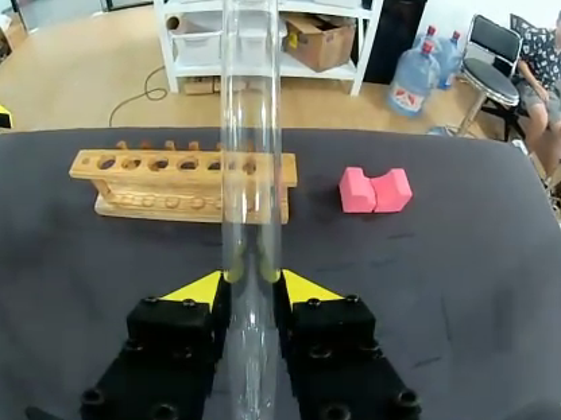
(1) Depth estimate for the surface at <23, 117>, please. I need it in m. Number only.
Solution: 1.39
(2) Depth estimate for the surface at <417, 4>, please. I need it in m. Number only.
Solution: 1.20
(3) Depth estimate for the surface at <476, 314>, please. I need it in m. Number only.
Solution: 0.29
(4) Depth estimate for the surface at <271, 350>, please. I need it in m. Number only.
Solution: 0.10
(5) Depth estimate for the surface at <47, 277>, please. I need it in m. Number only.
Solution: 0.26
